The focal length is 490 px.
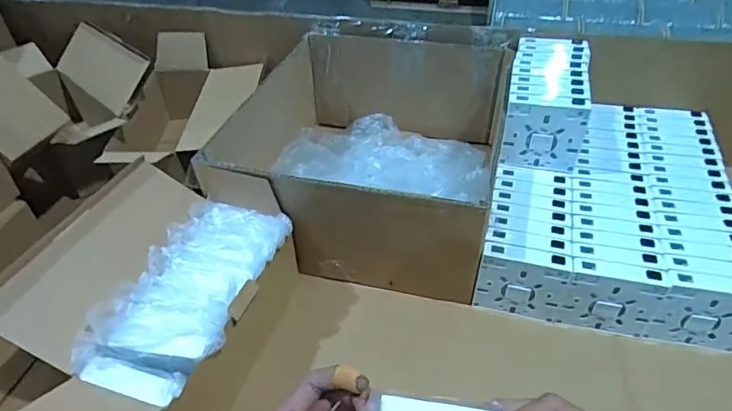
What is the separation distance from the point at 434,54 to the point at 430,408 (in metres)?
0.500

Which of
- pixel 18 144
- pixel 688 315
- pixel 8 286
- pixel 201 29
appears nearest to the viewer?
pixel 8 286

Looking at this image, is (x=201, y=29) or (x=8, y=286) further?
(x=201, y=29)

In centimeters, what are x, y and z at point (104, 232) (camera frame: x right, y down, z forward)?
(-24.9, 2.6, 46.1)

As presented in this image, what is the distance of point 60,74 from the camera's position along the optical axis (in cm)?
81.0

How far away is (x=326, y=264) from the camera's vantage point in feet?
1.803

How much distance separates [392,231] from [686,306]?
11.46 inches

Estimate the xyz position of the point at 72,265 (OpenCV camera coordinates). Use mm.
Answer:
(-260, 53, 431)

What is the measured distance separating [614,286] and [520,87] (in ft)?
0.784

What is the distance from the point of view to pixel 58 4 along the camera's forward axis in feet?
2.541

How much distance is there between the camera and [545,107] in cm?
53.3

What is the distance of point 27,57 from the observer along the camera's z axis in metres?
0.784

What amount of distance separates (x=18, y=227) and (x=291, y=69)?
0.381 m

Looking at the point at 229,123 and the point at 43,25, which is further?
the point at 43,25

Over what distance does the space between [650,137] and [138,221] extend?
0.616 m

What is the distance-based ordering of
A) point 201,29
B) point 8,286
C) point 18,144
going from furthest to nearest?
1. point 201,29
2. point 18,144
3. point 8,286

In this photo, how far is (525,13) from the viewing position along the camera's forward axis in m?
2.405

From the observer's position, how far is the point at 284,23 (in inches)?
28.54

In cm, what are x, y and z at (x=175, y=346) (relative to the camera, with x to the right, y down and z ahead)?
(-15.9, 11.8, 40.7)

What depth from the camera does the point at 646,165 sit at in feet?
1.907

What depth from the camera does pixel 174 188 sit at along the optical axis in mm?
525

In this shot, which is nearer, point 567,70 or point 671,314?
point 671,314

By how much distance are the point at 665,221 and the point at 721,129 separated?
292mm
